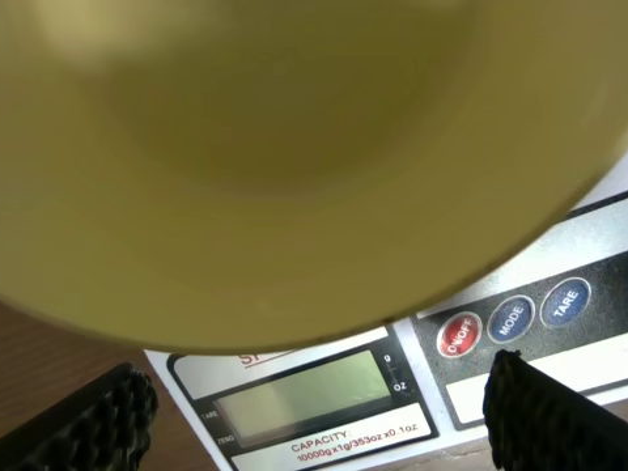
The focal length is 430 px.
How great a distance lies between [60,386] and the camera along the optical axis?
0.538 feet

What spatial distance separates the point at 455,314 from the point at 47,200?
10.0 cm

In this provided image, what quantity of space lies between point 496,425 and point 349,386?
46mm

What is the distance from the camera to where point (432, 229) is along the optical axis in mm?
61

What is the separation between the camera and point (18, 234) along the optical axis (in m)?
0.064

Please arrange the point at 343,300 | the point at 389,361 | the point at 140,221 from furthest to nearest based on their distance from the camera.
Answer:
the point at 389,361
the point at 140,221
the point at 343,300

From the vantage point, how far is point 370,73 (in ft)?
0.300

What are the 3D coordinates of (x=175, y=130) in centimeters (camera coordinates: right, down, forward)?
(-3.1, -2.4, 9.7)

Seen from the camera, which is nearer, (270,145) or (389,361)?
(270,145)

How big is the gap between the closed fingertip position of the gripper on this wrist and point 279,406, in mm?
42

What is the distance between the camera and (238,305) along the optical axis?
6.2cm

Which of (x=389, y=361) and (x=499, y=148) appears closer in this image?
(x=499, y=148)

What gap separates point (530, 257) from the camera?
11.1 centimetres

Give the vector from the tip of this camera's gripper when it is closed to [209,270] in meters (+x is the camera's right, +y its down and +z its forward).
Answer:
(-0.017, -0.028, -0.025)

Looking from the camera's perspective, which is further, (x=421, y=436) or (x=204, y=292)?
(x=421, y=436)

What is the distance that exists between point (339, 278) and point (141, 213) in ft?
0.136

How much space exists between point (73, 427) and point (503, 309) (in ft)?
0.337

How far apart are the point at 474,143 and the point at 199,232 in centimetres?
5.1

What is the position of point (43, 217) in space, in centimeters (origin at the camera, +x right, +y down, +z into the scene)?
(-4.3, -0.3, 6.8)

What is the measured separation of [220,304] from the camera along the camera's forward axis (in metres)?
0.063

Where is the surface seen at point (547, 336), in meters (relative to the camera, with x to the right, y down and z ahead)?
(0.065, 0.028, 0.117)

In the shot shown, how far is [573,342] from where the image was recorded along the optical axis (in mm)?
117

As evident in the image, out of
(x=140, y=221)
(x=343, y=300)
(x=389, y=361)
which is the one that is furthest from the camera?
(x=389, y=361)

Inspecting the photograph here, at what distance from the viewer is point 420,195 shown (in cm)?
7.0

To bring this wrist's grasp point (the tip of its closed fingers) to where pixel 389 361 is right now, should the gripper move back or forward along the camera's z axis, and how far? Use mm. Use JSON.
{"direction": "forward", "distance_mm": 28}

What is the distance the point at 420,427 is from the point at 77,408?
98 millimetres

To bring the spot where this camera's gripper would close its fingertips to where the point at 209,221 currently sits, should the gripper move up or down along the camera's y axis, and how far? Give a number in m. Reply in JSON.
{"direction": "up", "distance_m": 0.036}
